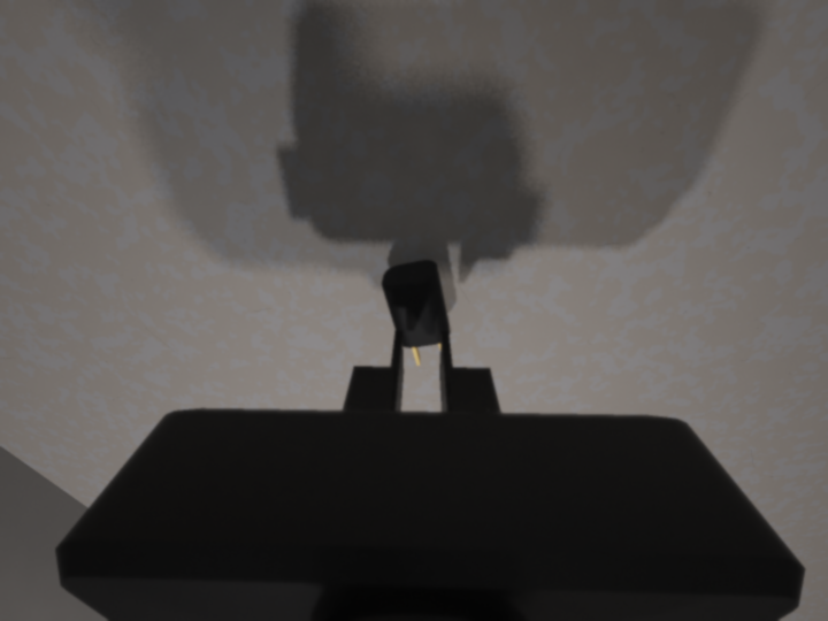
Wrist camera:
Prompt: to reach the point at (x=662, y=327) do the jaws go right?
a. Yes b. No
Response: a

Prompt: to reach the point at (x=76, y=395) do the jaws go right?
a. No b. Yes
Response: a

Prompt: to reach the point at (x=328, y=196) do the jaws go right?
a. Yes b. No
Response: b

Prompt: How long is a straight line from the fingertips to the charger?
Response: 0.02 metres

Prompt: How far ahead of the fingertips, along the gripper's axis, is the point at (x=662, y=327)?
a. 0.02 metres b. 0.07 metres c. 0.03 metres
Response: c

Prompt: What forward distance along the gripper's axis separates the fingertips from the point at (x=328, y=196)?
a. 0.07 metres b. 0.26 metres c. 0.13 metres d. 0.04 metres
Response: d

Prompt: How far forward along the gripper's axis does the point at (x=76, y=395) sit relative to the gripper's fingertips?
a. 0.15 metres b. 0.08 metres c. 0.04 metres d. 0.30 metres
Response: c

